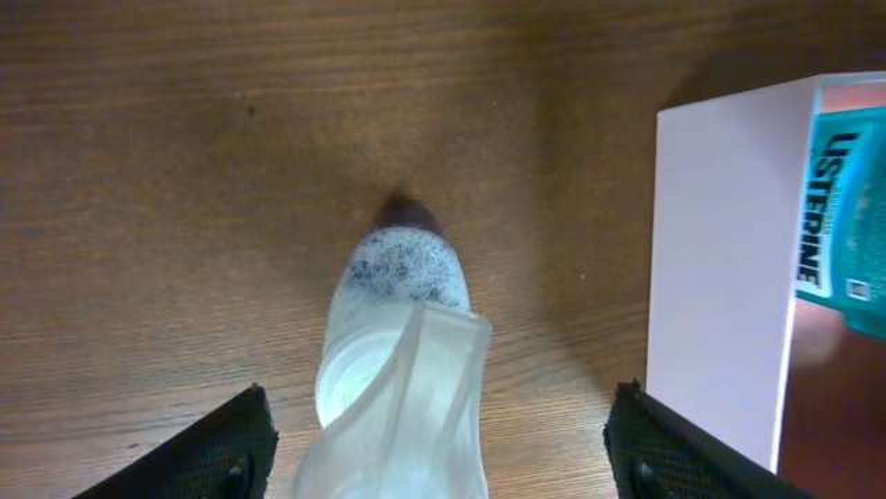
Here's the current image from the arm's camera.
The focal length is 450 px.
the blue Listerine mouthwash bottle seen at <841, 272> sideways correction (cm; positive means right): 12
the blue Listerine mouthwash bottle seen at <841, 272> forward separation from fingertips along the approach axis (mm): 52
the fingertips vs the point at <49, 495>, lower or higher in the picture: higher
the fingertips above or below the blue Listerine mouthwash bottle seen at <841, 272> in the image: below
